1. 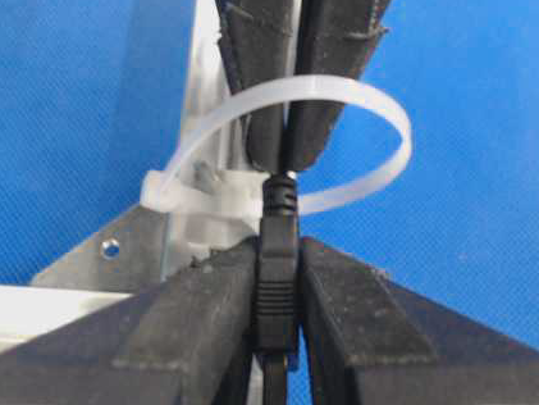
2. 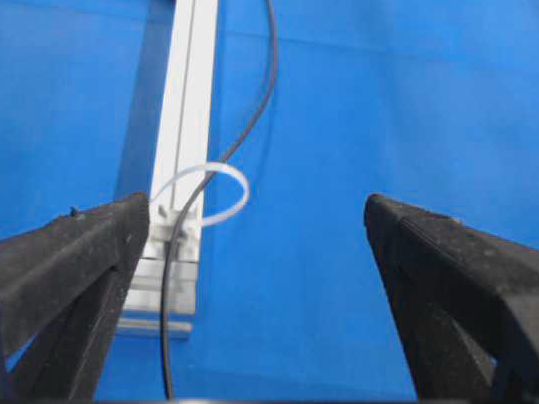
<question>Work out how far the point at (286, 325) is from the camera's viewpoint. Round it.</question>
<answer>~0.35m</answer>
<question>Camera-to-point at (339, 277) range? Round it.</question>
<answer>~0.38m</answer>
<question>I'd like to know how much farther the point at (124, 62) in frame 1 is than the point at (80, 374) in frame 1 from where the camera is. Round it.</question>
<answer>~0.17m</answer>
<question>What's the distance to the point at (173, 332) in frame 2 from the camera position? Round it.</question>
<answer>~0.33m</answer>
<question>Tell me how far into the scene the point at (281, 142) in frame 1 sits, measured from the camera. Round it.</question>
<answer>~0.17m</answer>
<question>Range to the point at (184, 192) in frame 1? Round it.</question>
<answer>~0.18m</answer>
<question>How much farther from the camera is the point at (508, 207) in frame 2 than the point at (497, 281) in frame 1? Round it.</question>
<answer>0.22m</answer>
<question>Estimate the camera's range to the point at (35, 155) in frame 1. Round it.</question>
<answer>~0.23m</answer>
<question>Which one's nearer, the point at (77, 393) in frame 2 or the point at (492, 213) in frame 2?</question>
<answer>the point at (77, 393) in frame 2</answer>
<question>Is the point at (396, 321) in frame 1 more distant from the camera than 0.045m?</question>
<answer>yes</answer>
